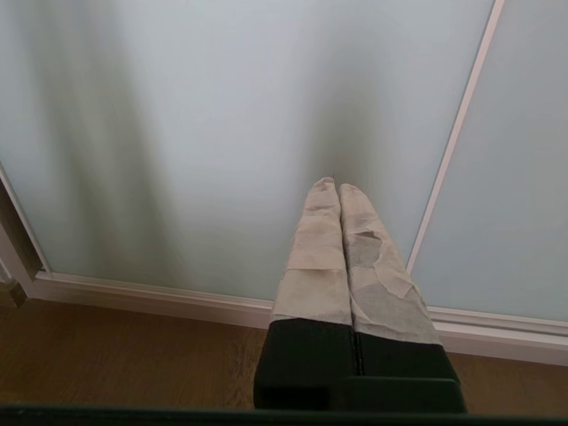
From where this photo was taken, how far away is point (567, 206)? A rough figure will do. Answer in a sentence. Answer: The estimated depth of point (567, 206) from the camera is 65 centimeters.
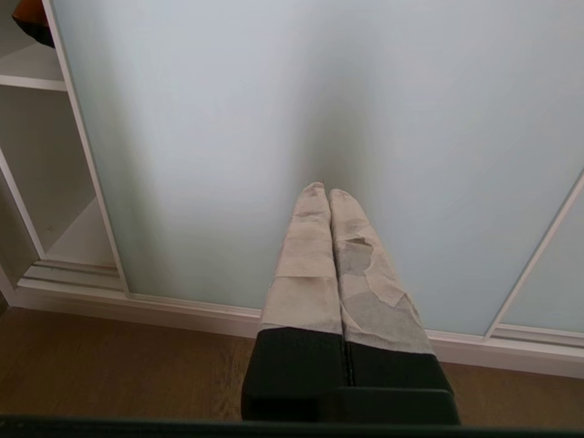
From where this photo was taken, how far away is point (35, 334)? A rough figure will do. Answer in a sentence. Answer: The estimated depth of point (35, 334) from the camera is 91 centimeters.
